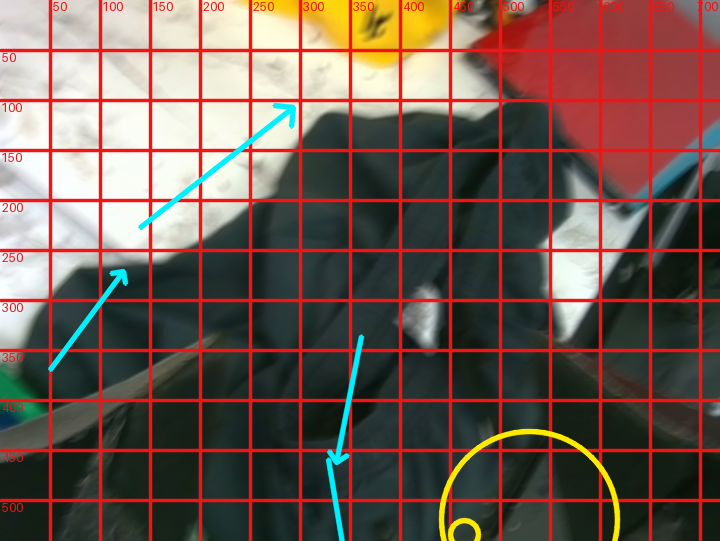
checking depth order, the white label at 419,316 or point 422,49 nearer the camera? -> The white label at 419,316.
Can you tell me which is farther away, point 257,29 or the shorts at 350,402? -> Point 257,29.
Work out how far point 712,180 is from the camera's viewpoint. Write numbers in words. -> Twenty-two inches.
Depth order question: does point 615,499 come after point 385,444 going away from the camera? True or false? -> False.
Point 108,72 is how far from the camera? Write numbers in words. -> Twenty inches.
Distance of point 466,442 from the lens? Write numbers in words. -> Fifteen inches.
